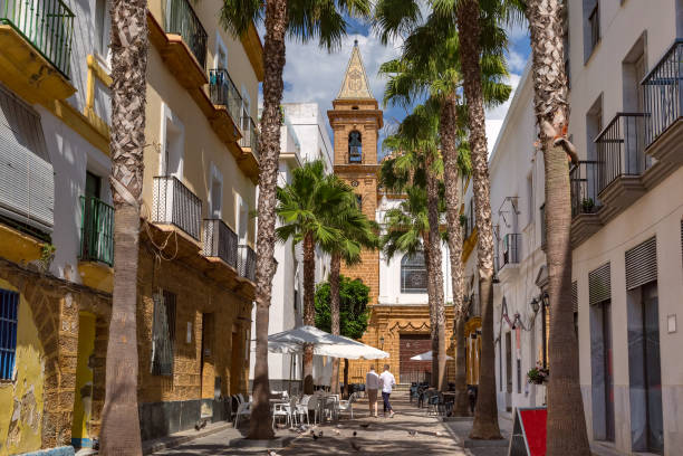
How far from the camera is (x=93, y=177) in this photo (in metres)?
14.9

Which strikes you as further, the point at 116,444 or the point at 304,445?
the point at 304,445

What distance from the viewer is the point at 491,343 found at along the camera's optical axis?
55.2ft

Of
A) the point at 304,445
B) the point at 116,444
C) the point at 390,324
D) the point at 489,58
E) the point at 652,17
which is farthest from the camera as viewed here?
the point at 390,324

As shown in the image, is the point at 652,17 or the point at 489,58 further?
the point at 489,58

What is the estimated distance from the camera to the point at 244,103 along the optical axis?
1072 inches

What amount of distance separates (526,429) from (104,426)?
532cm

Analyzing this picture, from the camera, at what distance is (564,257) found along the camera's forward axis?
9898 mm

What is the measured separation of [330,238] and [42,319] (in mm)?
19226

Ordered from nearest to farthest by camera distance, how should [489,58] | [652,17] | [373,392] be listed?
1. [652,17]
2. [489,58]
3. [373,392]

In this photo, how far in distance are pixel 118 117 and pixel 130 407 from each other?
11.7ft

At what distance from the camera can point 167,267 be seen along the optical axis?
18.3 m

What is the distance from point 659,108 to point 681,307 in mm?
2739

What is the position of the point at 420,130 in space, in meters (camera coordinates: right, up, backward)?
(2.84, 3.52, -30.73)

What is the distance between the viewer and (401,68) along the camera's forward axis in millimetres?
29281

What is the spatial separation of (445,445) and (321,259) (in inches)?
1458

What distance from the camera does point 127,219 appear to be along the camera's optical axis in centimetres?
1038

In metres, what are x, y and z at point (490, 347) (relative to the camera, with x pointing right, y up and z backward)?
(2.93, -2.34, -16.75)

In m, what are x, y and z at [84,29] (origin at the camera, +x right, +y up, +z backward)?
(-4.14, 3.19, -13.72)

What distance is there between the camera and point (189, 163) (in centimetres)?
2044

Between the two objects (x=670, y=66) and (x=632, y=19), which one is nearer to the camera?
(x=670, y=66)

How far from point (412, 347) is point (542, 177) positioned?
39154 mm

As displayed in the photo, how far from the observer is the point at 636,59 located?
1437cm
